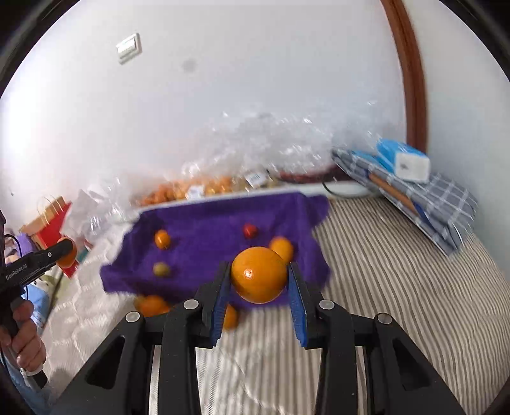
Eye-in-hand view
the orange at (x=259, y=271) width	0.03 m
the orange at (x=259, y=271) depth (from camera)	0.10 m
